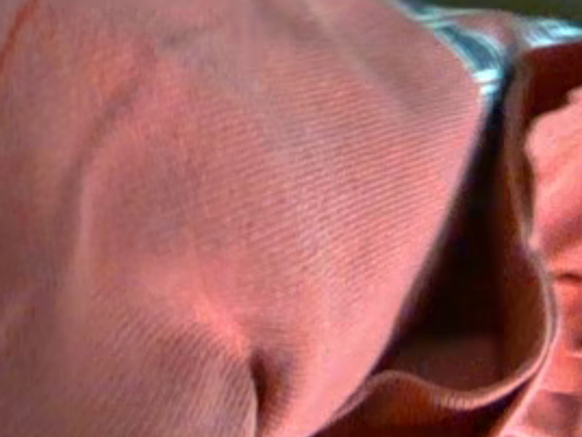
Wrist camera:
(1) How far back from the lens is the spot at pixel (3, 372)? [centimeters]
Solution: ~6.3 centimeters
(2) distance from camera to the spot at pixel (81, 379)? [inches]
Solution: ~2.6 inches
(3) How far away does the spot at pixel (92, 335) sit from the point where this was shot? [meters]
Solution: ~0.067 meters
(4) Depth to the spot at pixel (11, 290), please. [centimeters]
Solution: ~6.4 centimeters
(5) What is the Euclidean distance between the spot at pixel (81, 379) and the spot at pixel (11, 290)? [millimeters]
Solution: ~11 millimeters
